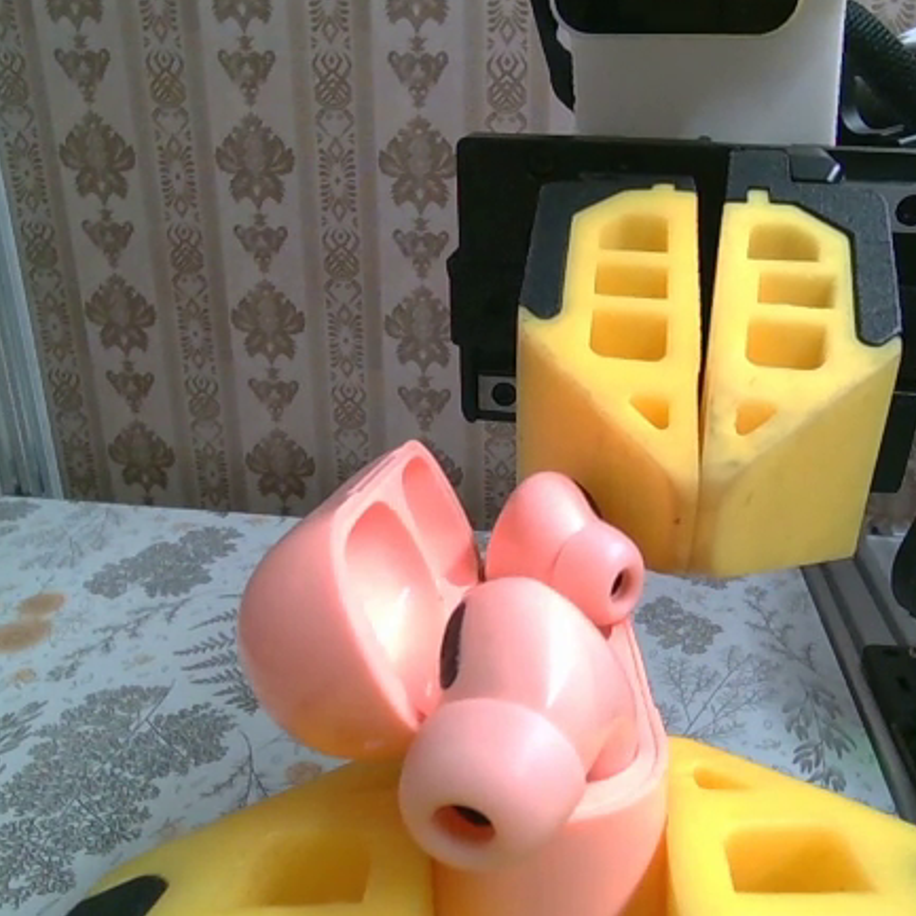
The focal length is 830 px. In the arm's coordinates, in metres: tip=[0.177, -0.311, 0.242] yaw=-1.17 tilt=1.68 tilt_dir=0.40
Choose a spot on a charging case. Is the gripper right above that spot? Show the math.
Charging case: pixel (345, 614)
Where the gripper would land: (547, 778)
Error right in the image: about -0.015 m
Error up in the image: about -0.024 m (measured parallel to the ground, though from here the point appears above the landing spot)
Image right, in the arm's axes = (cos(yaw), sin(yaw)) = (cos(-1.17), sin(-1.17)) = (0.390, -0.921)
Image up, in the arm's axes = (-sin(yaw), cos(yaw)) = (0.921, 0.390)
Move = error right * image right + error up * image up = -0.015 * (0.390, -0.921) + (-0.024) * (0.921, 0.390) = (-0.028, 0.004) m
Goal = tip + move = (0.177, -0.311) + (-0.028, 0.004) = (0.149, -0.307) m
Length of the move = sqrt((-0.028)^2 + 0.004^2) = 0.028 m
Lined up (within 0.02 m)? 0.028 >= 0.02, so no
